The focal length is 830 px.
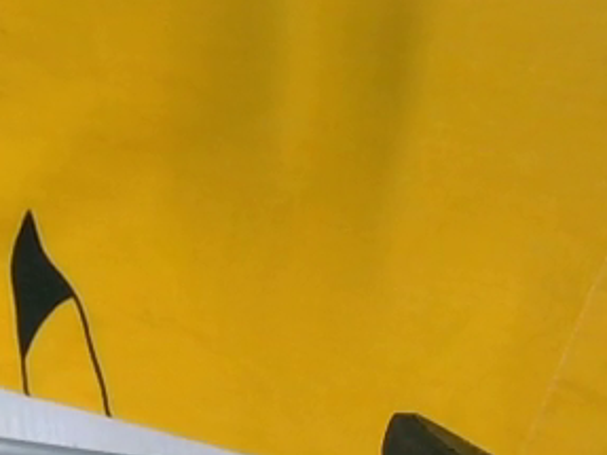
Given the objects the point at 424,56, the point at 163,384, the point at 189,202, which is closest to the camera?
the point at 424,56

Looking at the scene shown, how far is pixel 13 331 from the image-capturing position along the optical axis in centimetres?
28.8

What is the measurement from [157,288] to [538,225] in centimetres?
11.9

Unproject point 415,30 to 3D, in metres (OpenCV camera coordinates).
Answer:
(0.029, -0.052, 0.238)

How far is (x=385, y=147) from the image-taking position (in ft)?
0.82

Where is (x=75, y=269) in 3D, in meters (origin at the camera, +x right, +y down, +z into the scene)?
(-0.078, 0.014, 0.276)

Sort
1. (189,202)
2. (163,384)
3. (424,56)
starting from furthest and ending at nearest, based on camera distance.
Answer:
(163,384), (189,202), (424,56)

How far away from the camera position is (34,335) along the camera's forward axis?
0.945ft

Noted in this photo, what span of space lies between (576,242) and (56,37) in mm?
164

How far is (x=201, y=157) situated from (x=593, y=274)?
4.71 inches

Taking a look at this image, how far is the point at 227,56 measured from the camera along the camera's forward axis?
0.804ft

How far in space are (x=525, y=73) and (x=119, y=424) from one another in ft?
0.59

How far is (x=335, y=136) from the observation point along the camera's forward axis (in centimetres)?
25.0

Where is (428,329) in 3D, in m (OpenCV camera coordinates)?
(0.038, 0.032, 0.270)

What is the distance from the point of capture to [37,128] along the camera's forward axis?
259 millimetres

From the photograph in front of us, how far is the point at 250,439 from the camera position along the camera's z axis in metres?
0.29

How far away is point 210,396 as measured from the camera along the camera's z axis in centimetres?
28.9

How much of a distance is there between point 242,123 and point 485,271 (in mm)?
85

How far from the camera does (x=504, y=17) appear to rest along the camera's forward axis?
0.23 m

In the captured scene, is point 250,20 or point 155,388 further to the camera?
point 155,388

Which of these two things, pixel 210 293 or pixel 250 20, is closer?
pixel 250 20

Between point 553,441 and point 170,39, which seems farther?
point 553,441

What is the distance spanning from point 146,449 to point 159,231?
91 mm
